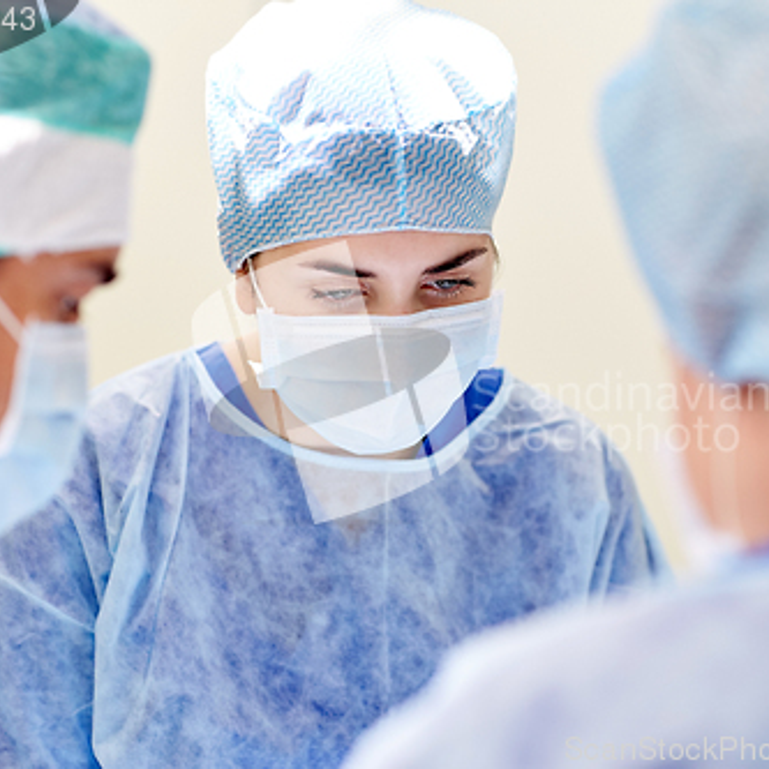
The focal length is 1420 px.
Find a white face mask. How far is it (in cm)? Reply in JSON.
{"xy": [375, 370], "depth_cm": 87.9}
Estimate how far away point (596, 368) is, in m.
0.934
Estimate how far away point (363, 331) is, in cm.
86.2
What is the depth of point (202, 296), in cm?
94.2
